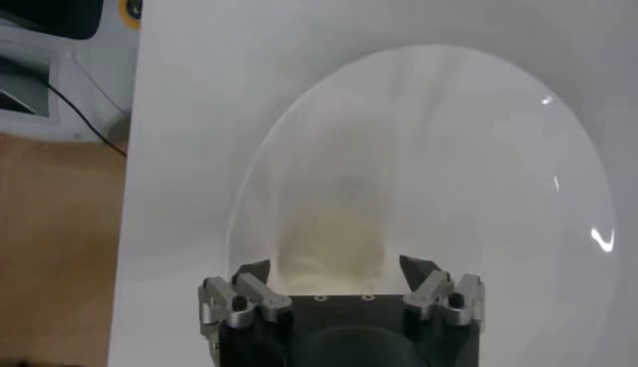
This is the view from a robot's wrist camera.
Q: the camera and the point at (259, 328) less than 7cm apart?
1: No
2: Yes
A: 1
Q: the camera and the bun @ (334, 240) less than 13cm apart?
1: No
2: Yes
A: 1
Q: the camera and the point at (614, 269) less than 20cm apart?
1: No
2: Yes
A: 1
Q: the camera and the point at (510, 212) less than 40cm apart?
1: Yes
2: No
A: 1
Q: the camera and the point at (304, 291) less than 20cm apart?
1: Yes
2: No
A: 2
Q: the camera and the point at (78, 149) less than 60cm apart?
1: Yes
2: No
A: 2
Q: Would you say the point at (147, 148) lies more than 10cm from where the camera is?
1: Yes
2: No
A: 1
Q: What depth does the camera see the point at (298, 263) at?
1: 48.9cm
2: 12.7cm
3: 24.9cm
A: 3
